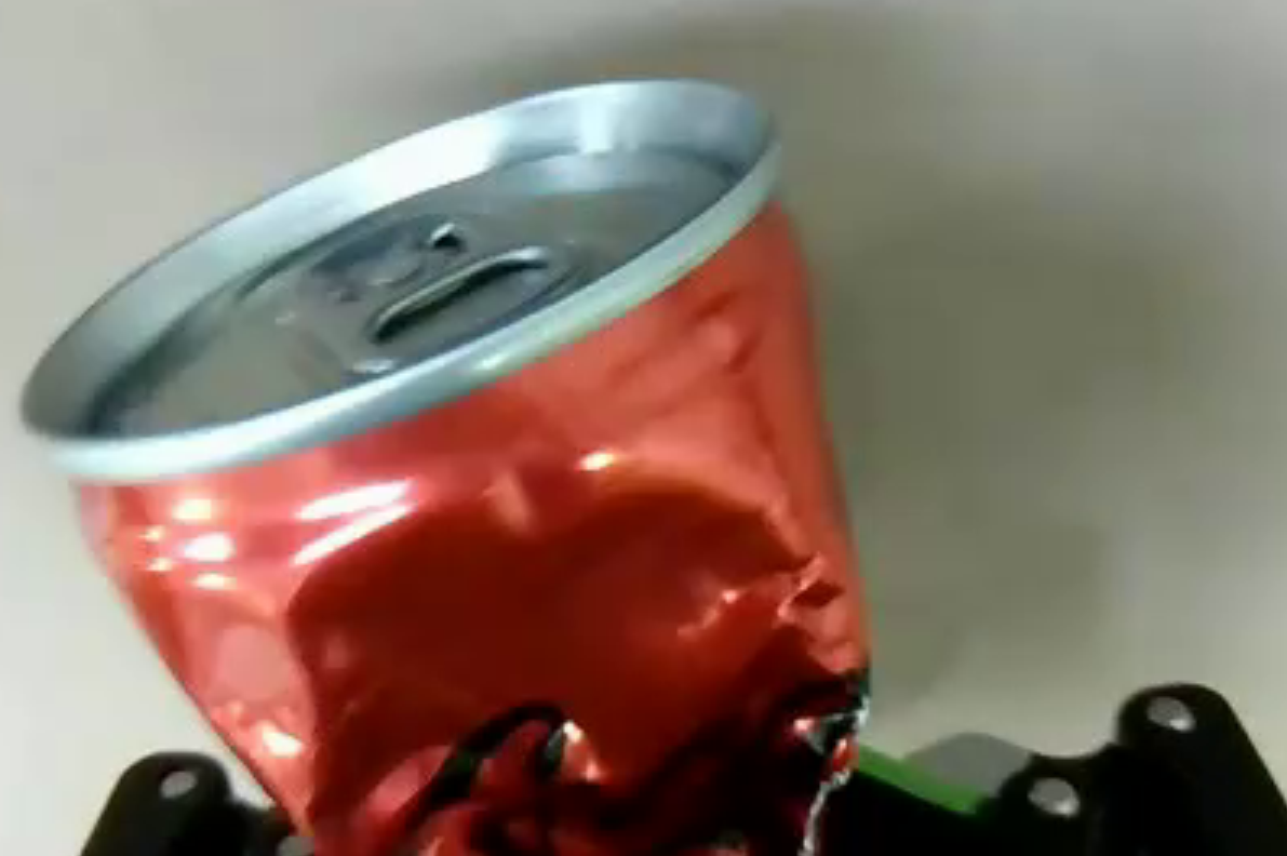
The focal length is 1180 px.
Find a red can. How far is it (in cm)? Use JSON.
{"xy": [448, 465], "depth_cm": 8.8}
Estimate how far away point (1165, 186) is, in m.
0.140
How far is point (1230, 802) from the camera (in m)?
0.097
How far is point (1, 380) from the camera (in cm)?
18.3
